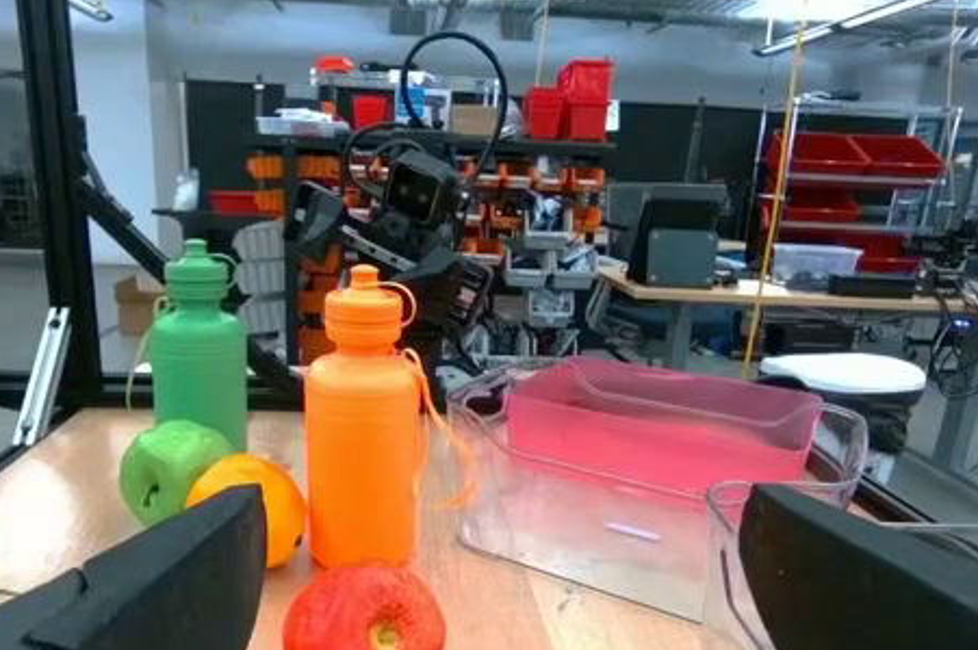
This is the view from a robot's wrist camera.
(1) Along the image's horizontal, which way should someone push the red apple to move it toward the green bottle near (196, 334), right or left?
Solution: left
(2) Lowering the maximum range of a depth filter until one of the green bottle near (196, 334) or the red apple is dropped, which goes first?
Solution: the green bottle
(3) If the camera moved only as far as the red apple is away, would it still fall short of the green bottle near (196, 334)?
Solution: yes
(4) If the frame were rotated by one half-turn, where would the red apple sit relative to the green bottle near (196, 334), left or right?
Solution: left
